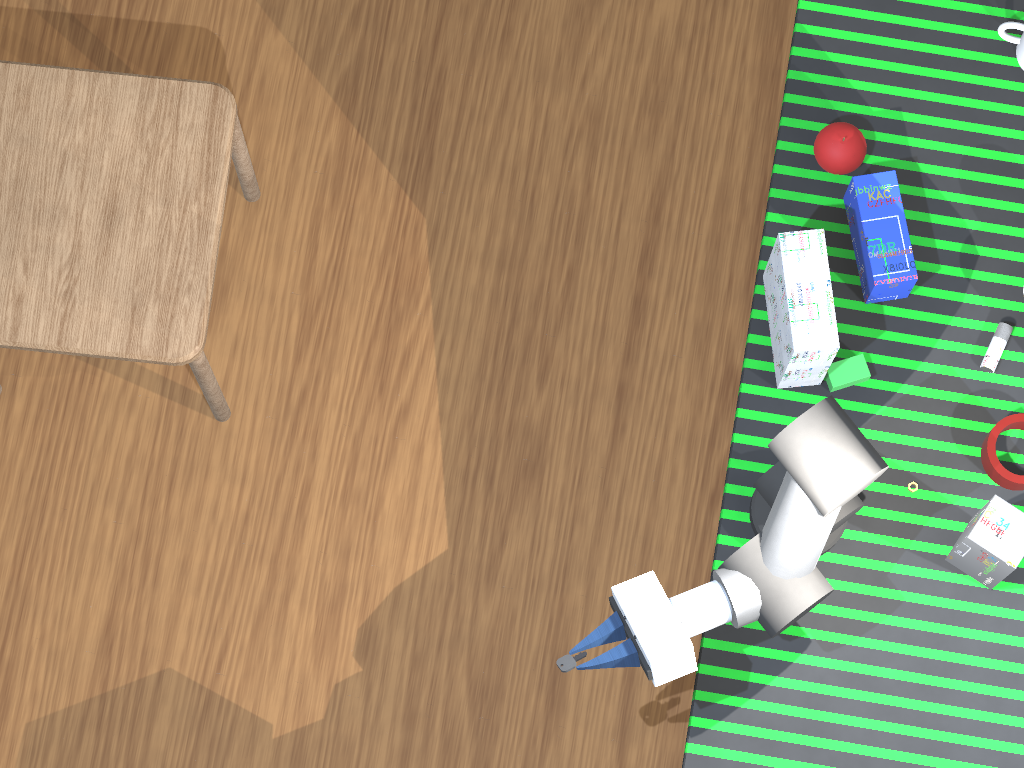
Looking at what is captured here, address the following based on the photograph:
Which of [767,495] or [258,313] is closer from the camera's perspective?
[767,495]

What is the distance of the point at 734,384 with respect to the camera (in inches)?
166.76

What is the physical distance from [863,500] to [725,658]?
294mm

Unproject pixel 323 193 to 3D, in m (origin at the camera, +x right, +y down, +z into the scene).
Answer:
(-0.317, -0.320, 4.309)

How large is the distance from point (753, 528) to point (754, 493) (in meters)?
0.05

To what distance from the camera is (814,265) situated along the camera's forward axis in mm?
3408

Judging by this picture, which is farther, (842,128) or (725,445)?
(725,445)

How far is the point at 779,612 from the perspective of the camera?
319.6 centimetres

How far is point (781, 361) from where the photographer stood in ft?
11.53

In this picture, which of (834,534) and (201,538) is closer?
(834,534)

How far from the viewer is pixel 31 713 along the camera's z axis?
410.3cm

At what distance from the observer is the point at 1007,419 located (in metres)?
3.53

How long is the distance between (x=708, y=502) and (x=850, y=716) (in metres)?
0.77

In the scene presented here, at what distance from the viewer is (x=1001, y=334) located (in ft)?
11.76

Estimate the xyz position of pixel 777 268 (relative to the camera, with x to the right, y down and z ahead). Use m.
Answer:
(0.358, -0.156, 3.463)

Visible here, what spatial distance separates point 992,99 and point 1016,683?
84.0cm

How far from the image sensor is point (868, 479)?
3.08 meters
